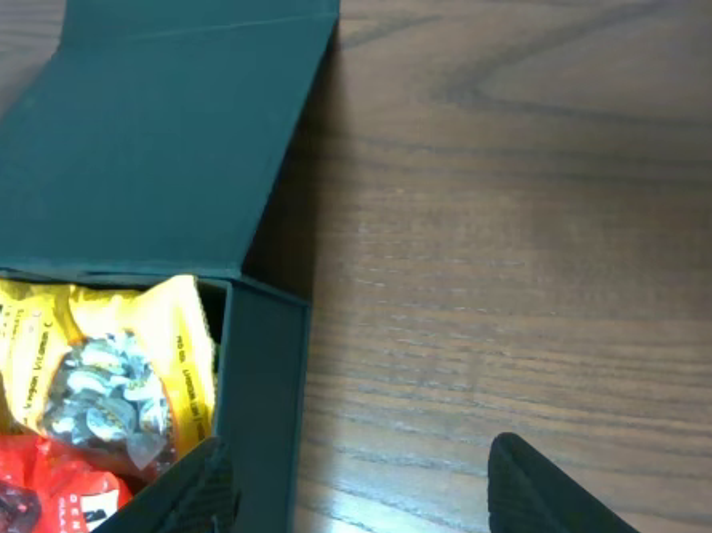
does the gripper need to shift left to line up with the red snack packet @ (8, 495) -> yes
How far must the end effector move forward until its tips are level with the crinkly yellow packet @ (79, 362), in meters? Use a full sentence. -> To be level with the crinkly yellow packet @ (79, 362), the gripper must still advance 0.133 meters.
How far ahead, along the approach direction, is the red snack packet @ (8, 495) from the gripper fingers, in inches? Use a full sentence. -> Moving straight along its axis, the tool tip reaches the level of the red snack packet @ (8, 495) after 3.8 inches.
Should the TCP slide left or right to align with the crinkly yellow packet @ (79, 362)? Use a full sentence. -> To center on the crinkly yellow packet @ (79, 362), the arm must translate left.
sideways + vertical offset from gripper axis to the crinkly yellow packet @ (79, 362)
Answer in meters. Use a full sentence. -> Aligning the claw with the crinkly yellow packet @ (79, 362) in the end effector's frame takes 0.130 meters to the left and 0.062 meters down.
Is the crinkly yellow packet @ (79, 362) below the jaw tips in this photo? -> No.
